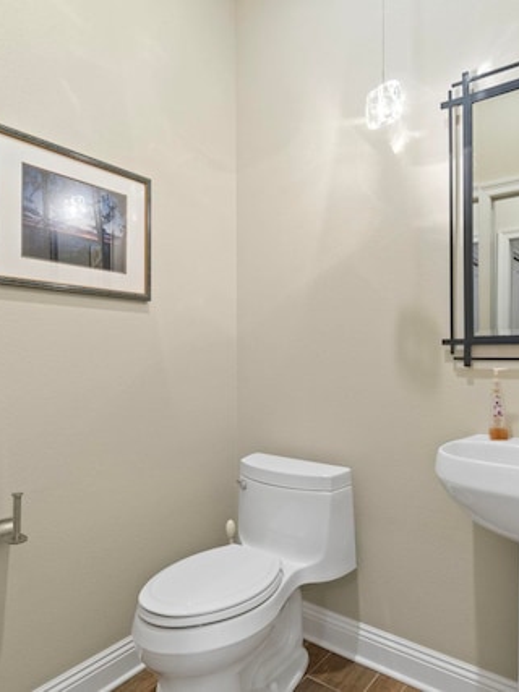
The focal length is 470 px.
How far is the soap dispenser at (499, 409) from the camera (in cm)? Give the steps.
Edges: (499, 368), (498, 440)
Actual size: about 22.4 cm
Size in the image = sqrt((499 - 498)^2 + (440 - 368)^2) = 72 px
Distance = focal length * actual size / size in the image = 470 * 22.4 / 72 = 146.2 cm
